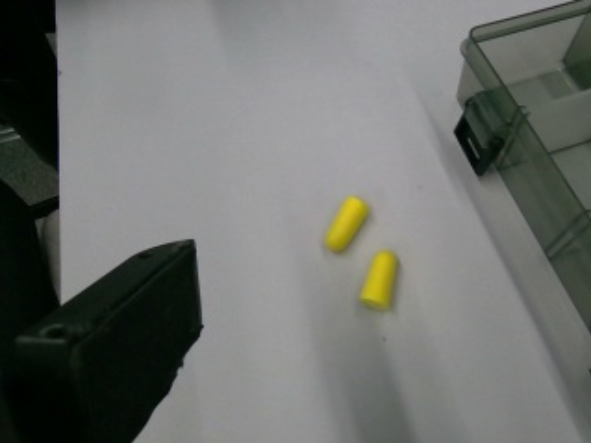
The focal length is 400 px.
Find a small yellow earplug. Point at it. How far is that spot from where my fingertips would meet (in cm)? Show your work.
Where the fingertips would meet: at (387, 245), depth: about 11.2 cm
Small yellow earplug: at (378, 282), depth: about 16.5 cm
Forward = object depth - fingertip depth = 16.5 - 11.2 = 5.3 cm
Right of the fingertips: about 0.1 cm
Down from the fingertips: about 1.8 cm
Distance = sqrt(forward^2 + right^2 + down^2) = sqrt(5.3^2 + 0.1^2 + 1.8^2) = 5.6 cm
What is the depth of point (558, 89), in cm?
21.2
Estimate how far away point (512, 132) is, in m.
0.162
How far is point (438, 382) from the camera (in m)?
0.157
